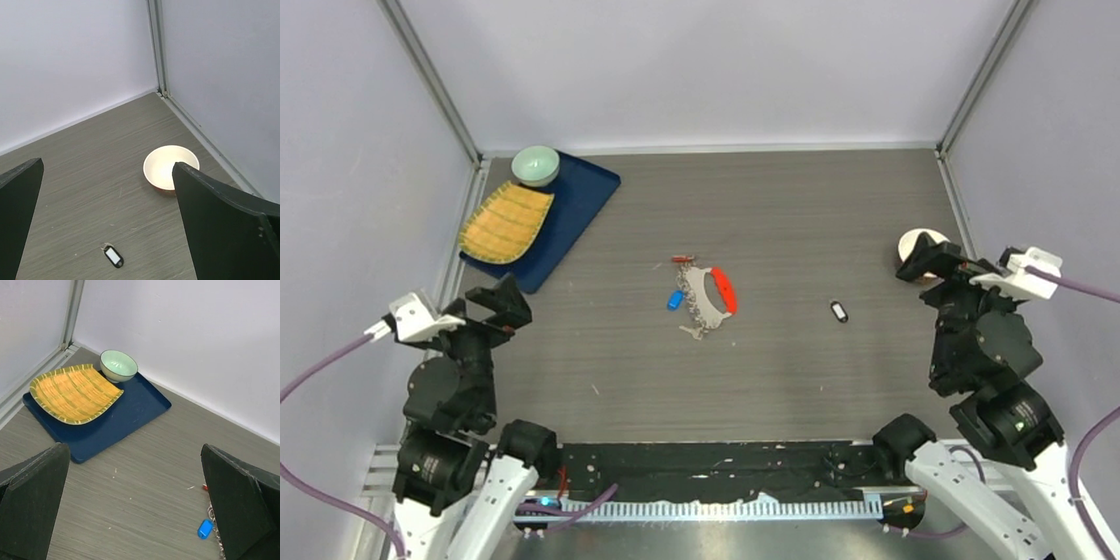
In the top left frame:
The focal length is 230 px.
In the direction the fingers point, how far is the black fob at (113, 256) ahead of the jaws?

2.7 centimeters forward.

